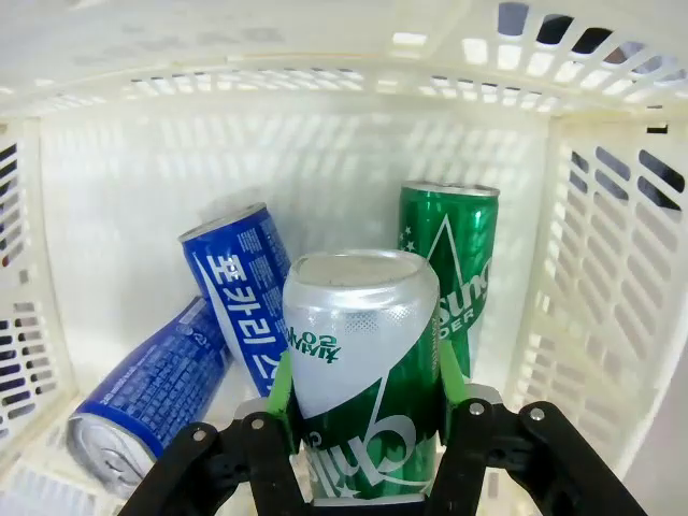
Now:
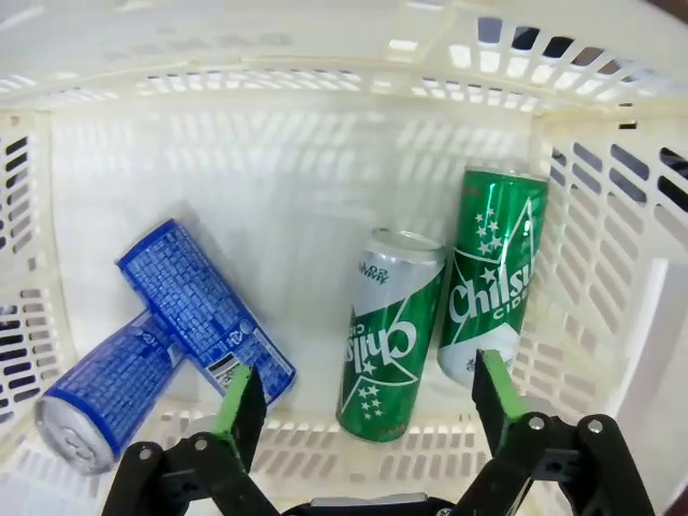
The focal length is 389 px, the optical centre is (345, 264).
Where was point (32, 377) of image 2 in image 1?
[27, 393]
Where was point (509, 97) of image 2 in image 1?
[526, 96]
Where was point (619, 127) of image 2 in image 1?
[647, 131]
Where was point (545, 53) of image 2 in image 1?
[575, 48]
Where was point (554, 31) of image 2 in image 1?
[589, 23]
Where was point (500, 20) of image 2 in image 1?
[526, 8]
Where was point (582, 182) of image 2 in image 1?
[605, 190]
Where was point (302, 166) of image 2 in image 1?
[302, 172]
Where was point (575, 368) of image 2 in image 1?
[596, 392]
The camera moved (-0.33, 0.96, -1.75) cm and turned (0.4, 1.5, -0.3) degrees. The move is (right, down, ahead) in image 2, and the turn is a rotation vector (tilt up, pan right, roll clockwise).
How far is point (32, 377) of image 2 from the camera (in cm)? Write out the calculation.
In image 1: (27, 393)
Lens distortion: too large to triangulate
Depth ≈ 22.5 cm
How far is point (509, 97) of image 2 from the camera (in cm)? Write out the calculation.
In image 1: (526, 96)
Lens distortion: too large to triangulate
Depth ≈ 18.4 cm
